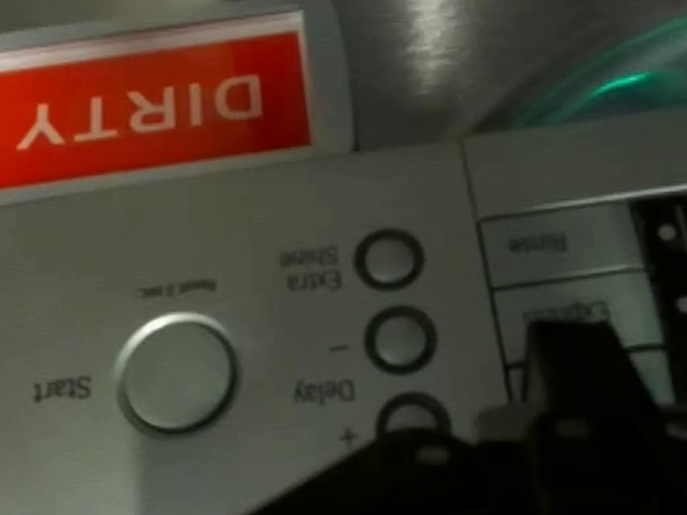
Query: Hey, can you tell me if the round Start button is narrower than 1.1 centimeters? Answer yes or no.
Result: no
Query: vertically in the picture, does the red DIRTY label go down or up to reach the round Start button?
Result: down
